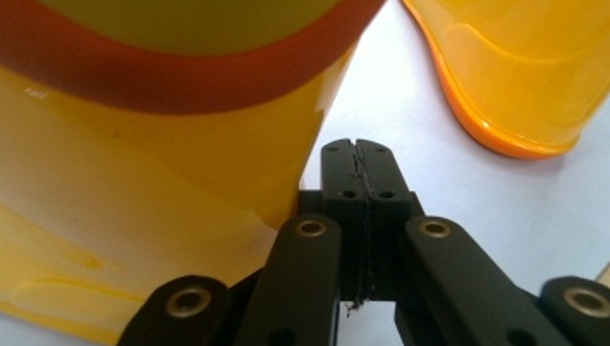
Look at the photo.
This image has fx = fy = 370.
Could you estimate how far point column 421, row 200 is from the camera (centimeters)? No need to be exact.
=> 17 centimeters
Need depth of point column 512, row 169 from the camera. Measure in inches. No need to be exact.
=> 7 inches
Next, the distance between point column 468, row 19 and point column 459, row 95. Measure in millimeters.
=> 37 millimeters
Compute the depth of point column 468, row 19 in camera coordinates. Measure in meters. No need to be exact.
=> 0.18 meters
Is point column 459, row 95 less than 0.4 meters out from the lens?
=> yes
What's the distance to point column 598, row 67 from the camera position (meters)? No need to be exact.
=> 0.14 meters
